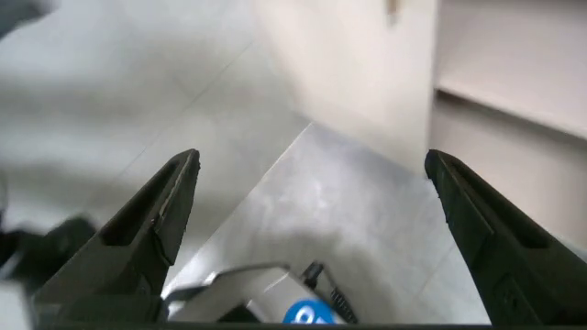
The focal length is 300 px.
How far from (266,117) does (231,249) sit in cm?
42.2

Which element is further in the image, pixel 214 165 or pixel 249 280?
pixel 214 165

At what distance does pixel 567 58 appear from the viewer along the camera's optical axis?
49.8 cm

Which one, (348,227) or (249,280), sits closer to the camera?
(249,280)

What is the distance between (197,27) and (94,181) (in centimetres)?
38.6

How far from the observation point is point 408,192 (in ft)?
2.799

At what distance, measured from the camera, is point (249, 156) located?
3.024ft

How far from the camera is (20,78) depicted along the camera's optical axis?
1.538ft

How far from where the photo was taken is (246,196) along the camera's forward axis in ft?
3.286

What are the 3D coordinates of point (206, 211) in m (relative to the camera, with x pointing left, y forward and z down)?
(0.259, 0.908, 0.142)

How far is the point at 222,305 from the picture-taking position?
0.591 m

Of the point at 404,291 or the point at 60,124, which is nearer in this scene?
the point at 60,124

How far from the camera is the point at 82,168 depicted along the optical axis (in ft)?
1.952

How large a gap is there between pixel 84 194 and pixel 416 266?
0.797 m

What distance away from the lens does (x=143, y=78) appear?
0.594m

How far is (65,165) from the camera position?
22.50 inches

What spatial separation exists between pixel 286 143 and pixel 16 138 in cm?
68.0

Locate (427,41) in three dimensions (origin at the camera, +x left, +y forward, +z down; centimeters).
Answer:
(-19.1, 41.9, -17.3)

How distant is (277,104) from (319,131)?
0.682 feet

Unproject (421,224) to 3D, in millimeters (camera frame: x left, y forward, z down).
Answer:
(-349, 807, 161)

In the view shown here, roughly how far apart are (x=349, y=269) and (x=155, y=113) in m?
0.623
